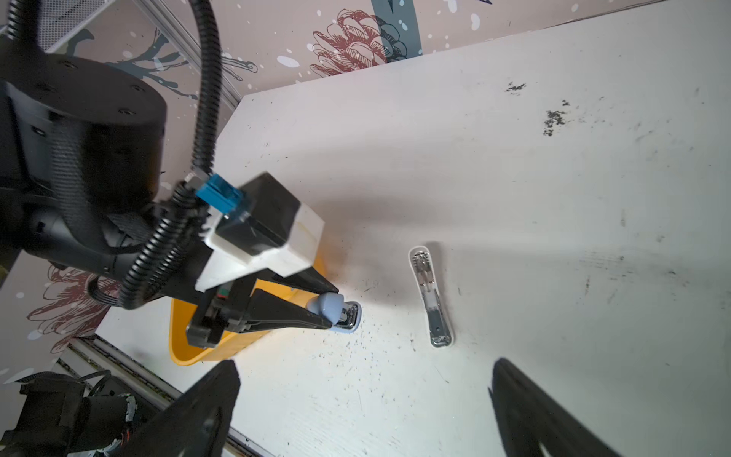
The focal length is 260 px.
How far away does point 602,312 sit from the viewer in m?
0.255

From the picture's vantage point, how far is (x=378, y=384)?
30.1 cm

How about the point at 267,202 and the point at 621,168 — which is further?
the point at 621,168

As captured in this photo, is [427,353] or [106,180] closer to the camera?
[106,180]

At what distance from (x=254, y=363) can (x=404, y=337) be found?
0.225 meters

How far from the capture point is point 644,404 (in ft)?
0.713

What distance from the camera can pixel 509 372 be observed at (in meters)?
0.084

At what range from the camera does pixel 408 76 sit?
0.550 meters

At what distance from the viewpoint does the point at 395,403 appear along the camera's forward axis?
28.6 centimetres

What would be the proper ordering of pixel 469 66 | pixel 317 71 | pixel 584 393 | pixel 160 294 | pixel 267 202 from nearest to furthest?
pixel 267 202, pixel 160 294, pixel 584 393, pixel 469 66, pixel 317 71

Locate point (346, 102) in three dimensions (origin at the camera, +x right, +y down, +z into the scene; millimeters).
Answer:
(-41, -264, 593)

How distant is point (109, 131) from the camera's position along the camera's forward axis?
0.125 meters

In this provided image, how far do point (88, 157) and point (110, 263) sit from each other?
71 millimetres

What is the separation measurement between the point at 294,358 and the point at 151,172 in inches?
11.26

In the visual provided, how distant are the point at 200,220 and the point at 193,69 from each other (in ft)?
2.849

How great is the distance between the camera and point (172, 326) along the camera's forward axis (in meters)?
0.377

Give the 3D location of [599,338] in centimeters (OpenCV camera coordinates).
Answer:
(22.7, 10.3, 24.7)

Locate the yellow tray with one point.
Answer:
(189,347)
